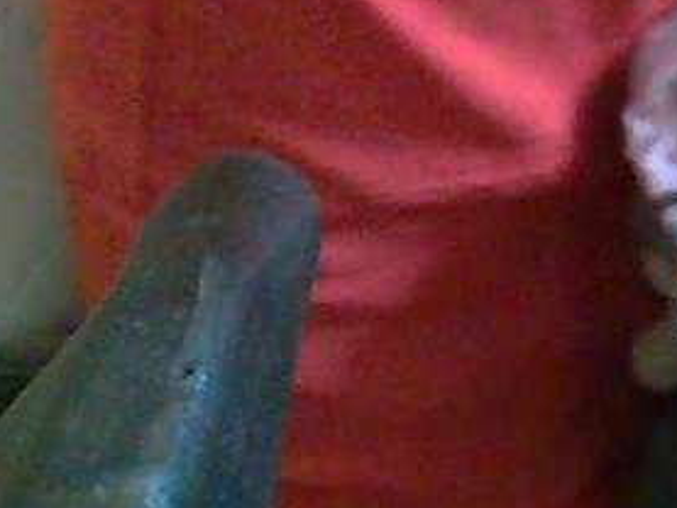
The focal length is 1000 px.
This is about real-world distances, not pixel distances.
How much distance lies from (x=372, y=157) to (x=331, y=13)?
0.324ft

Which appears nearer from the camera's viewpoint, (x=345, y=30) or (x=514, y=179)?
(x=345, y=30)

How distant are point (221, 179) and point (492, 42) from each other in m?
0.324

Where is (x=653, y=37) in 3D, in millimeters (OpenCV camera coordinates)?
(176, -120, 523)

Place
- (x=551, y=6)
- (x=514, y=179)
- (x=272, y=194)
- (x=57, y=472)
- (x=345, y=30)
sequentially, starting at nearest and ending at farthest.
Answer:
(x=57, y=472), (x=272, y=194), (x=345, y=30), (x=551, y=6), (x=514, y=179)

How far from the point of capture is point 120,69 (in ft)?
1.226

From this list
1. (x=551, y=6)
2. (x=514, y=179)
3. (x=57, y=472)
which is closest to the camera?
(x=57, y=472)

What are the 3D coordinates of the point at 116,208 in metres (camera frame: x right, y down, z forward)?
(-0.097, -0.021, 0.448)

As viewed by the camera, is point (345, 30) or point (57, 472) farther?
point (345, 30)

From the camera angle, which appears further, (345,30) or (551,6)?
(551,6)

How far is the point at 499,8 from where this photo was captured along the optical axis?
38.1 cm

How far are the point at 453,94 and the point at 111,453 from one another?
36.4 cm

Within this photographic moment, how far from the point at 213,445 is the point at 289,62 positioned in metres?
0.306

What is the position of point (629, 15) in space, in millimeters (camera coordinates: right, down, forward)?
(144, -118, 464)

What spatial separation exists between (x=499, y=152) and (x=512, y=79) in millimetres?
54

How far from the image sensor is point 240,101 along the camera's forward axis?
37.8 centimetres

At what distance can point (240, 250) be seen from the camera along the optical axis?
81 mm

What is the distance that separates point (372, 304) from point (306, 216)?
0.443 metres

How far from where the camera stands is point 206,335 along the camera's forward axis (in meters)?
0.070

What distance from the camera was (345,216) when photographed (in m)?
0.465

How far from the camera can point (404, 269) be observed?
1.740 feet

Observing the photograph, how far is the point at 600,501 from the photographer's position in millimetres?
795

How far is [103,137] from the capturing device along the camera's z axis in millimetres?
413
